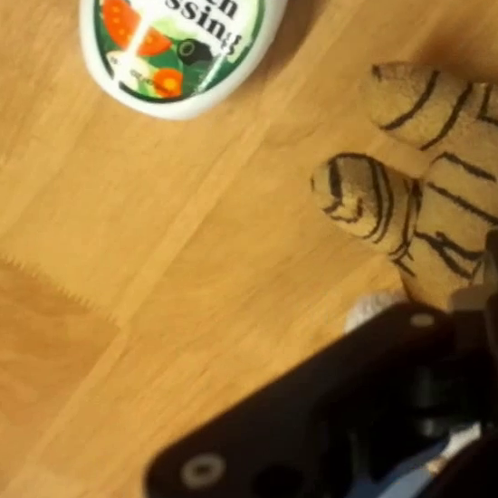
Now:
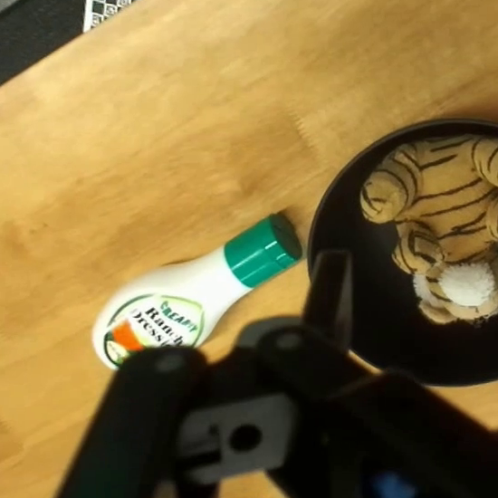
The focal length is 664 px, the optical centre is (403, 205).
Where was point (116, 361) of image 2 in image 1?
[142, 93]
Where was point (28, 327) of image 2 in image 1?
[25, 124]
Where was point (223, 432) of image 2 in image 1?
on the gripper
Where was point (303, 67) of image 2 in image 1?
out of view
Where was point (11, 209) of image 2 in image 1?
out of view
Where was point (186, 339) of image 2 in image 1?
out of view
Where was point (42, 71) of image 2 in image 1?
out of view
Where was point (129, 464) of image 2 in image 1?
on the gripper
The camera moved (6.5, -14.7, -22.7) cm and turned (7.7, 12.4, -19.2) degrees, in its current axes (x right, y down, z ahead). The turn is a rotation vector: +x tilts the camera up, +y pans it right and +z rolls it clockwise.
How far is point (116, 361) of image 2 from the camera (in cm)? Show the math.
Same point in image 1: (142, 93)
Lens distortion: small
Without the rotation = (142, 93) rotated by (-7.7, -12.4, 19.2) degrees = (13, 63)
Shift in y = 63 - 361 = -298 px
Pixels from centre = 63 - 205 = -142 px
Depth = (focal length * move down - pixels from centre * move ahead) / shift = (664 * (-14.7) - (-142) * (-22.7)) / (-298) = (-9760.8 - 3223.4) / (-298) = -12984.2 / (-298) = 43.6 cm
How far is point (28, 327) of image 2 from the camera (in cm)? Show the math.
Same point in image 1: (25, 124)
Lens distortion: small
Without the rotation = (25, 124) rotated by (-7.7, -12.4, 19.2) degrees = (-139, 45)
Shift in y = 45 - 327 = -282 px
Pixels from centre = 45 - 205 = -160 px
Depth = (focal length * move down - pixels from centre * move ahead) / shift = (664 * (-14.7) - (-160) * (-22.7)) / (-282) = (-9760.8 - 3632) / (-282) = -13392.8 / (-282) = 47.5 cm
